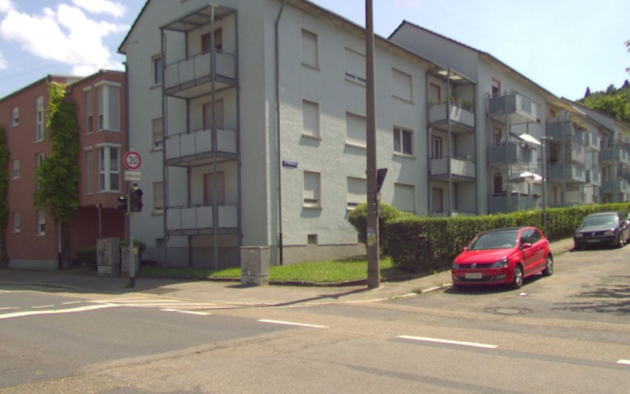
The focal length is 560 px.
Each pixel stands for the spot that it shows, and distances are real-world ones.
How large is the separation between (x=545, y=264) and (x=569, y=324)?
6170 mm

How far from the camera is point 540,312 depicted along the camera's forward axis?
430 inches

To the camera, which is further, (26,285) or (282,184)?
(26,285)

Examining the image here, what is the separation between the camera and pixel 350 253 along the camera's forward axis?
2421 cm

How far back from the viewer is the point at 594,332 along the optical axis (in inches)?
349

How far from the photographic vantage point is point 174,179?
23.9m

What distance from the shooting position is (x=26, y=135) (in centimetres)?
2895

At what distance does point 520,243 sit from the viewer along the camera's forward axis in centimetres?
1429

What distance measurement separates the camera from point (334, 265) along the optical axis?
20.1 m

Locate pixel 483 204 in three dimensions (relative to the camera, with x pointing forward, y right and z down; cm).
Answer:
(3174, 942, 40)

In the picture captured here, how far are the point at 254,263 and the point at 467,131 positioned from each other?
729 inches

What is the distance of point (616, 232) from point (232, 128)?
15472 mm

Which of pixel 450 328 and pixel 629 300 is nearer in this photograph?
pixel 450 328

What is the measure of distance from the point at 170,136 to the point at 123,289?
7.96m

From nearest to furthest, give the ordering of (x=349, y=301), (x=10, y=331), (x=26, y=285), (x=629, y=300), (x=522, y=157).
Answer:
1. (x=10, y=331)
2. (x=629, y=300)
3. (x=349, y=301)
4. (x=26, y=285)
5. (x=522, y=157)

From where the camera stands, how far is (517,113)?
3181 cm

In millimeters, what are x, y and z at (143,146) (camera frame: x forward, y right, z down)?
(25501, -7798, -2222)

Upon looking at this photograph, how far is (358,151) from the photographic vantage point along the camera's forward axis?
25056mm

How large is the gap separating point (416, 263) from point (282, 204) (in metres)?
6.46

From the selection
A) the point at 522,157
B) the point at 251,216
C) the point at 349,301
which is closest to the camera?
the point at 349,301

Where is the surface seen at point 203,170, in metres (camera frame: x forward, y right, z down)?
(22.68, -4.51, -1.01)

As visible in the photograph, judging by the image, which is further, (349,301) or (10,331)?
(349,301)

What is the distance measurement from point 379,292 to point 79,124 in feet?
62.1
